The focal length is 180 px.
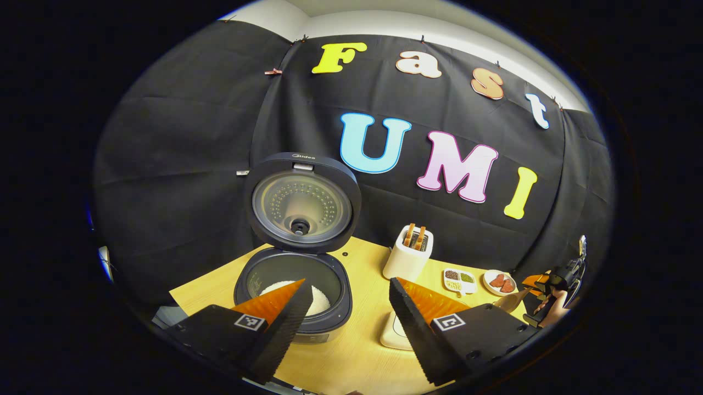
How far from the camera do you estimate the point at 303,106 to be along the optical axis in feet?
2.608

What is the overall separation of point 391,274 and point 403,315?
500 millimetres

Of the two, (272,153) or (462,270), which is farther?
(272,153)

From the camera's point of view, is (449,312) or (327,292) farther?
(327,292)

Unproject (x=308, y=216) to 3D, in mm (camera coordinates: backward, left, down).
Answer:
(-364, 89, 39)

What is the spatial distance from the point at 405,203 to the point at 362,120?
0.488m

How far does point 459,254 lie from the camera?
74.7cm

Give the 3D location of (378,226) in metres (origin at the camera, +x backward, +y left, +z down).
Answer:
(-0.844, -0.139, 0.145)

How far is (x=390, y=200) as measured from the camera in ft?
2.630

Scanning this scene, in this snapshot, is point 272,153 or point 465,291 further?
point 272,153

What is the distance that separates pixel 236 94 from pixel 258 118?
23.9 centimetres

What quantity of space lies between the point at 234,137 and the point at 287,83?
0.469 m

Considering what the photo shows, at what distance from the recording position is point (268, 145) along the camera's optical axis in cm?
87.8

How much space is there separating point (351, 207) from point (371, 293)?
1.156ft

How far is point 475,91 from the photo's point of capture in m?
0.528

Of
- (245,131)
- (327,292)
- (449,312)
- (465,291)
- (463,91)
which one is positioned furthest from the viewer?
(245,131)

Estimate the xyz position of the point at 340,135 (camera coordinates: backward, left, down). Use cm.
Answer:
(-80.5, 5.0, -36.1)

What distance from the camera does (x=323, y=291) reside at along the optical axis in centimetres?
38.3

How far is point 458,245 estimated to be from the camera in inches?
29.23

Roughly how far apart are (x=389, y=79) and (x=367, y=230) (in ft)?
2.884

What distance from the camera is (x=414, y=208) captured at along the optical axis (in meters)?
0.778

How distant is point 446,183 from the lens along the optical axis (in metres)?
0.707

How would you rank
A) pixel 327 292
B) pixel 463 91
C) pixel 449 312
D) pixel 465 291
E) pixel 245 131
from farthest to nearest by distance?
pixel 245 131 → pixel 463 91 → pixel 465 291 → pixel 327 292 → pixel 449 312
